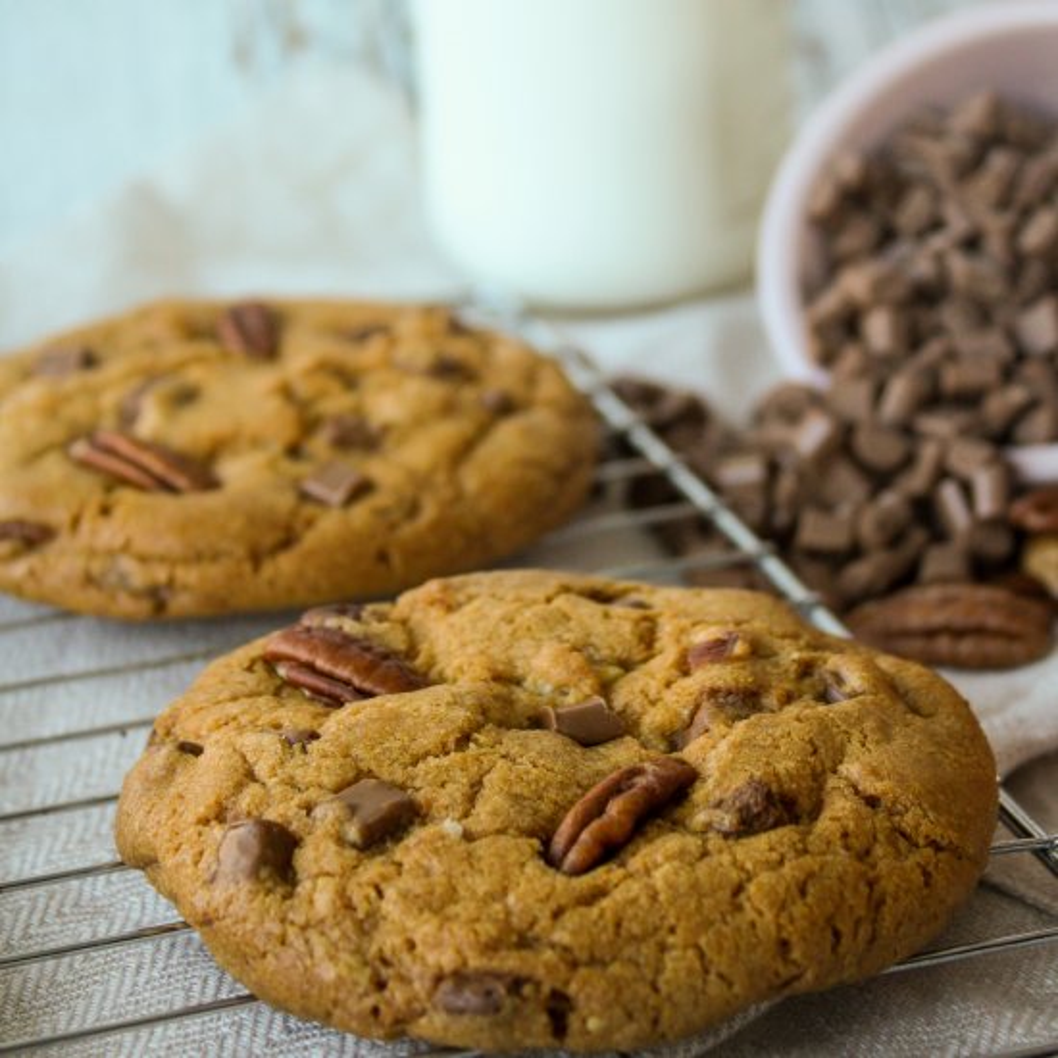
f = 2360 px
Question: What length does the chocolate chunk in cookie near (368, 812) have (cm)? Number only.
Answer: 1.2

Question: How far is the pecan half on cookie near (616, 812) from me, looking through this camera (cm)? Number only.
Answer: 28.2

